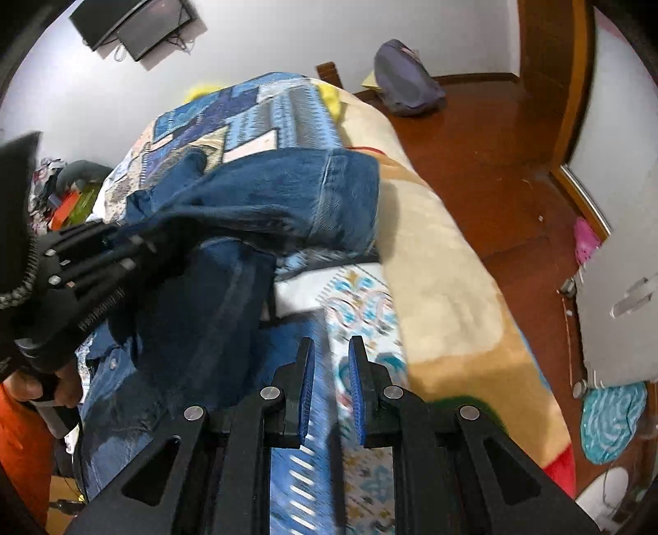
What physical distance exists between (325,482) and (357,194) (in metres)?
0.19

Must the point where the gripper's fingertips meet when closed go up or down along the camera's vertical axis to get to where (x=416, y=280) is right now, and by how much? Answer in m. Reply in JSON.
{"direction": "up", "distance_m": 0.035}

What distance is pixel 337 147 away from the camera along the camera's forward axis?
0.893 feet

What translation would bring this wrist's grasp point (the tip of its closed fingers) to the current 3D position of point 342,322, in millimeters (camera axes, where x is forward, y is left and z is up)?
(40, -6, 6)

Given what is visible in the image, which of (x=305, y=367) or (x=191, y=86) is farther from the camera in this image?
(x=191, y=86)

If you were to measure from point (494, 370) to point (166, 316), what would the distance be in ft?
0.76

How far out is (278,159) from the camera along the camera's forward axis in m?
0.18

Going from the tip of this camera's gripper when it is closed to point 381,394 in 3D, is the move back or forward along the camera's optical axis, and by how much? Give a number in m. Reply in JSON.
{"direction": "back", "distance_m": 0.056}

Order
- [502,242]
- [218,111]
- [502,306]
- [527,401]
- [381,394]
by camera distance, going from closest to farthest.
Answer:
[381,394] < [527,401] < [502,306] < [218,111] < [502,242]

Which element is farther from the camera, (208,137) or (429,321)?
(208,137)

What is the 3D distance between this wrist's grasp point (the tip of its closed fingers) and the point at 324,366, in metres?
0.04

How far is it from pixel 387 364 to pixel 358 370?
73 mm

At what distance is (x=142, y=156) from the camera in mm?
562

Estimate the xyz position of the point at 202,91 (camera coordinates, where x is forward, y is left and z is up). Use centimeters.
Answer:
(104.5, 76.1, 110.1)

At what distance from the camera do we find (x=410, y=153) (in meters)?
1.00

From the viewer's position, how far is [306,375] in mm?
89

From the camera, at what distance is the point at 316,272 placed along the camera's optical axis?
18.6cm

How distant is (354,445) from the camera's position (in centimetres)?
12.9

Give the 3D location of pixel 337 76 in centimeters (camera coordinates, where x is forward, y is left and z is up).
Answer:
(67.7, -2.3, 70.4)

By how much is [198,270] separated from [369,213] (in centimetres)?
12.8

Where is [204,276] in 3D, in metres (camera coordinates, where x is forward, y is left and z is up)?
(0.162, 0.089, 0.001)

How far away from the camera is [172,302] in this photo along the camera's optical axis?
144 mm

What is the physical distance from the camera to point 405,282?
18.2 centimetres

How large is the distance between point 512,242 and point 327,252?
82.8cm

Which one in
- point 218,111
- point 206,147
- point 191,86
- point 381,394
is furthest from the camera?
point 191,86

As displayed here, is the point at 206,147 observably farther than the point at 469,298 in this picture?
Yes

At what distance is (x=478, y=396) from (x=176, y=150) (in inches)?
24.28
